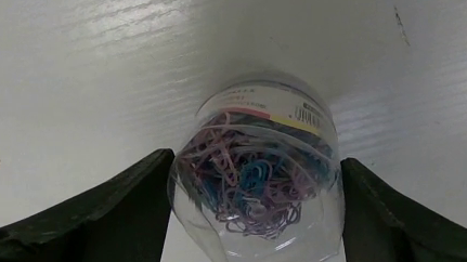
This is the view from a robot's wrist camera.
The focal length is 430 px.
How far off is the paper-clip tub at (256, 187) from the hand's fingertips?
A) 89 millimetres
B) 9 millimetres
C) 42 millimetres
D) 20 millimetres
D
